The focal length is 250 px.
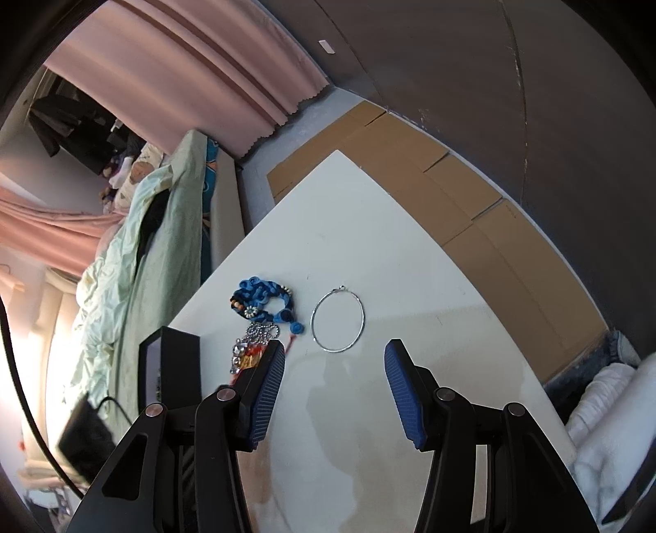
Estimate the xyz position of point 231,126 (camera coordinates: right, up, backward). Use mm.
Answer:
(-611, 946, -1234)

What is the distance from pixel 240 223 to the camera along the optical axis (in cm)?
97.6

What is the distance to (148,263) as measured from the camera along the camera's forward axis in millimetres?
609

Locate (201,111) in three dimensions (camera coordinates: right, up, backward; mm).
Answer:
(-768, 1004, -1087)

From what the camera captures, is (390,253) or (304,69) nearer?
(390,253)

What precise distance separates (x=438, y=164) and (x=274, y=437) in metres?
0.83

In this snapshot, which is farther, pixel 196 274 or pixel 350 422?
pixel 196 274

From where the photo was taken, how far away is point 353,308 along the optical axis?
193mm

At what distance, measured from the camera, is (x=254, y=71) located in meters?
0.99

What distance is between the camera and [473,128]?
0.49 metres

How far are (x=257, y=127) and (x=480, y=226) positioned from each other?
4.534ft

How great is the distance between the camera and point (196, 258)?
2.060ft

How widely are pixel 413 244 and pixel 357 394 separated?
0.12 metres

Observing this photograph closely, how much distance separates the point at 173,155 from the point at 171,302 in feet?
3.98

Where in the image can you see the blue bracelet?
[262,301]

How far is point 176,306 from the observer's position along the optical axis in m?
0.48

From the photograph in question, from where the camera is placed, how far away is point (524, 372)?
0.11 metres

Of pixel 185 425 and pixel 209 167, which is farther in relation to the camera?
pixel 209 167

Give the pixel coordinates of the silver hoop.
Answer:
[339, 319]
